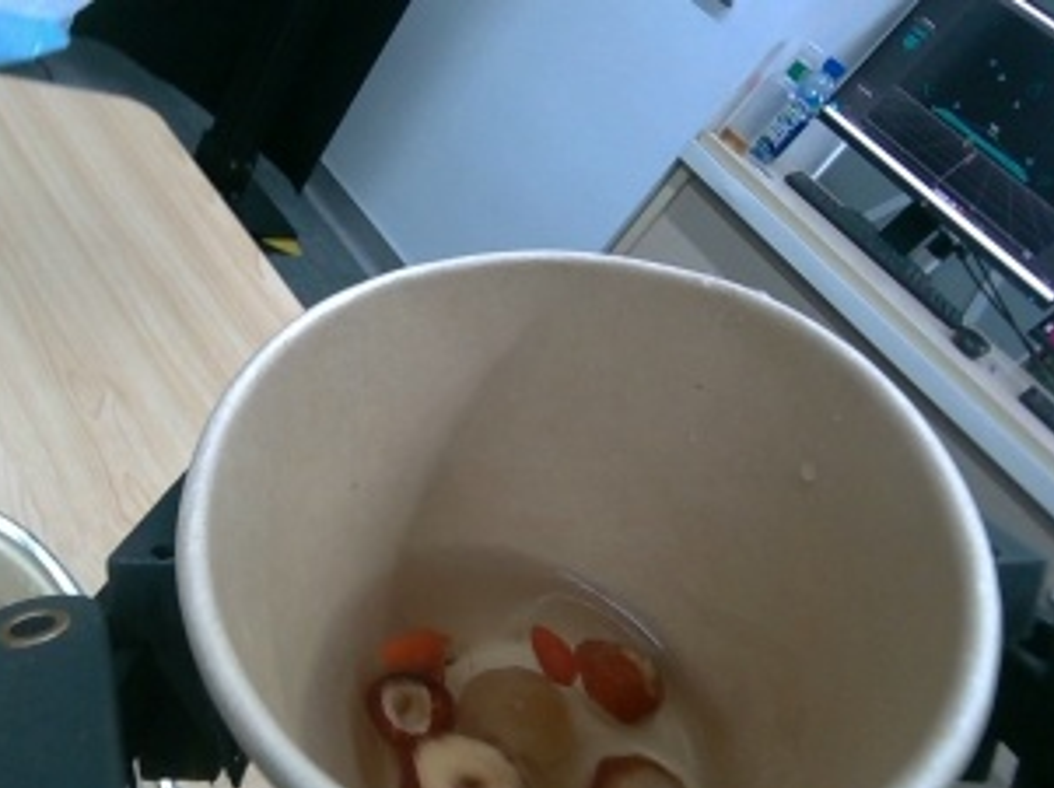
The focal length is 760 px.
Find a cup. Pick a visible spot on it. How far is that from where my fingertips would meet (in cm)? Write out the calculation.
Where the fingertips would meet: at (530, 478), depth ≈ 11.2 cm
Cup: at (590, 541), depth ≈ 12.6 cm
Forward = object depth - fingertip depth = 12.6 - 11.2 = 1.4 cm
Right of the fingertips ≈ 1.1 cm
Down from the fingertips ≈ 1.2 cm
Total distance = sqrt(forward^2 + right^2 + down^2) = sqrt(1.4^2 + 1.1^2 + 1.2^2) = 2.1 cm
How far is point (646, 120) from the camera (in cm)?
142.4
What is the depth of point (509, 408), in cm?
11.3
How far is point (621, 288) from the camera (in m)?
0.098
